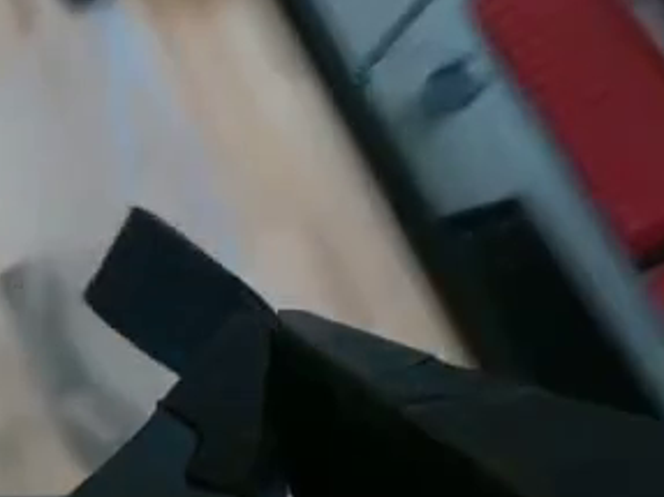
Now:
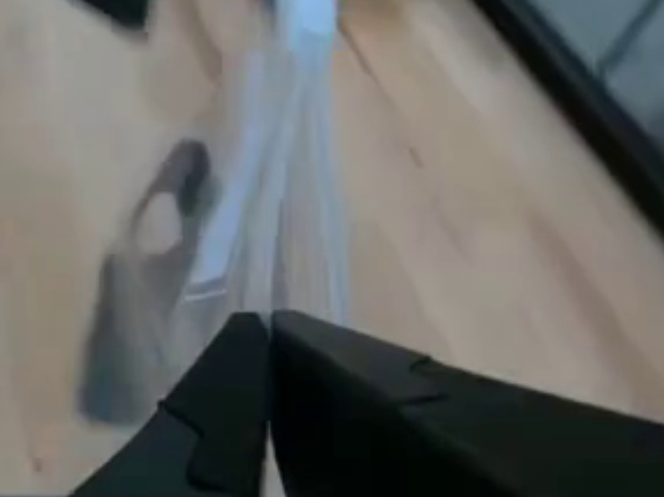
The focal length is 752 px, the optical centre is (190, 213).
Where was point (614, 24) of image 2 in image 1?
[386, 19]
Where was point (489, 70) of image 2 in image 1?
[286, 78]
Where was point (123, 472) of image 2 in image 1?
on the gripper
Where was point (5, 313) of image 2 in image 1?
out of view
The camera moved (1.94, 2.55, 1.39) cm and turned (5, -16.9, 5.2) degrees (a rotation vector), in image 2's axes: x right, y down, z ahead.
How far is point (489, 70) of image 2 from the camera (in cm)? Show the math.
In image 1: (286, 78)
Lens distortion: small
With the camera's turn undone = (286, 78) rotated by (-5, 16.9, -5.2) degrees = (513, 118)
Shift in y = 118 − 70 = 48 px
Pixels from centre = 118 − 213 = -95 px
Depth = (focal length × move down − pixels from centre × move ahead) / shift = (752 × 2.55 − (-95) × 1.39) / 48 = (1917.6 − (-132.05)) / 48 = 2049.65 / 48 = 42.7 cm
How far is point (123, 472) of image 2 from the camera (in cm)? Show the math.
In image 1: it moves with the camera, so can't triangulate
Depth ≈ 6.0 cm
